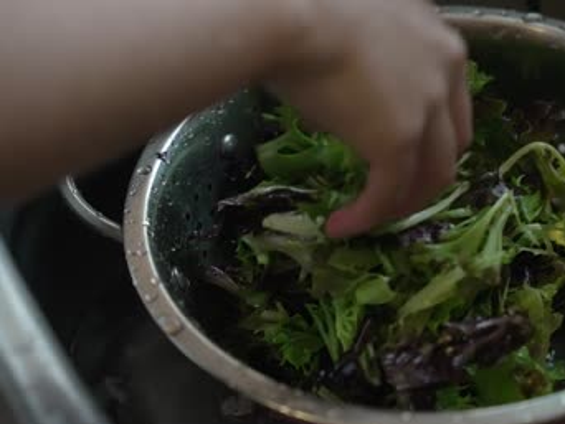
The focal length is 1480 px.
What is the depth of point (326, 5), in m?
0.49
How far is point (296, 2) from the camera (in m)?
0.48
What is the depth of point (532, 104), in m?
0.69
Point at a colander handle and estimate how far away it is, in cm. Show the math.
Location: (90, 212)
Edges: (60, 183), (123, 241)
Size in pixels = √((123 − 60)² + (241 − 183)²) = 86 px
True size ≈ 3.6 cm
Distance = focal length × true size / size in pixels = 1480 × 3.6 / 86 = 62.0 cm
